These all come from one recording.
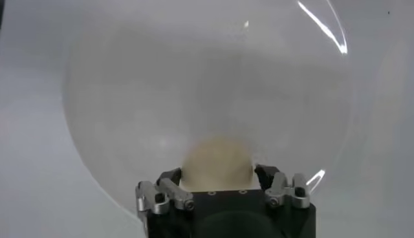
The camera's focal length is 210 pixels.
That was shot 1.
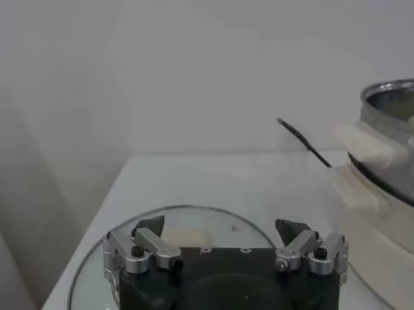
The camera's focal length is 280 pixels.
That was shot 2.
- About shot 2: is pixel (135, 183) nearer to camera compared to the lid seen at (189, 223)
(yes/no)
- no
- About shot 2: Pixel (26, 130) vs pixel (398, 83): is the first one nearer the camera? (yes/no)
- no
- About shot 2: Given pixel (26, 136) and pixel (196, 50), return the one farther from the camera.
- pixel (26, 136)
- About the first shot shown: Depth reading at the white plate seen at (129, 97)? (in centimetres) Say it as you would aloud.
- twenty-three centimetres
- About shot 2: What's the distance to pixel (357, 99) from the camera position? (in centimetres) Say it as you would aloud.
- sixty-two centimetres
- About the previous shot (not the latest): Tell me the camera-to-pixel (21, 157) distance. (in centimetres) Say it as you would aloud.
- twenty-two centimetres
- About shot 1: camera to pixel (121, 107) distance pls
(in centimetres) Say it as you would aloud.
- twenty-three centimetres
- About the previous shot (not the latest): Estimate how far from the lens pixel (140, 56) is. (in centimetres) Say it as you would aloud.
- twenty-three centimetres
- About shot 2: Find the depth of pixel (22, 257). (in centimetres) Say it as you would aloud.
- eighty-six centimetres
